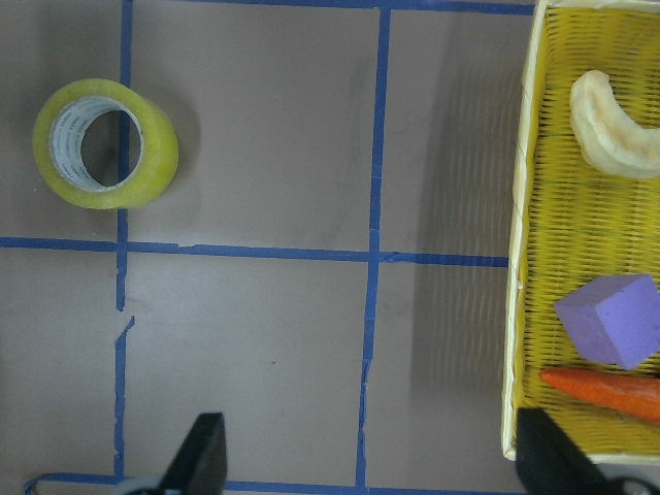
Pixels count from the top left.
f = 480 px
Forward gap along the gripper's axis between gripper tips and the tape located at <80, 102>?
26.2 cm more.

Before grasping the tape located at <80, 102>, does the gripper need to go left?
yes

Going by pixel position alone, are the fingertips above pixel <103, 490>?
Yes.

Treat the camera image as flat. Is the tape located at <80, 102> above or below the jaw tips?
In the camera image, the tape located at <80, 102> is above the jaw tips.

